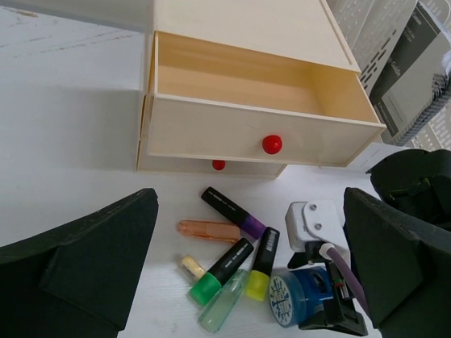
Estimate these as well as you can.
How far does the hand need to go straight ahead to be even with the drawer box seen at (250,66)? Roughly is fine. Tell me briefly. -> Close to 26 centimeters.
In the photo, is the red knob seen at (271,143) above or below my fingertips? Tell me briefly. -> The red knob seen at (271,143) appears above the fingertips in the photo.
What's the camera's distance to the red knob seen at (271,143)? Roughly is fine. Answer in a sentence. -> It's 29 centimeters away.
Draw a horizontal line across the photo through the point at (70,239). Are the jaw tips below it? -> No.
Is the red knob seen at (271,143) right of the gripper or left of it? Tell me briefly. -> Should be right.
